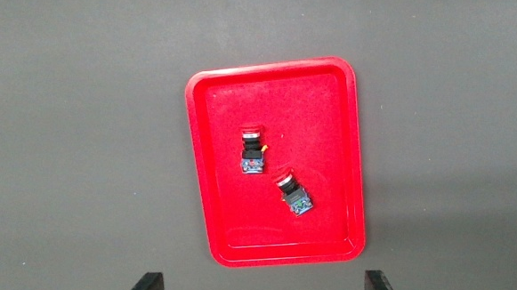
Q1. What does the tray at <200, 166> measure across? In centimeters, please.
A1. 26.9 cm

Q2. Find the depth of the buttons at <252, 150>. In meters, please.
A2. 0.553 m

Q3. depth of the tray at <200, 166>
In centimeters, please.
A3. 57.1 cm

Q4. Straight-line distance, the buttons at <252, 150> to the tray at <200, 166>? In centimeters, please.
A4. 9.3 cm

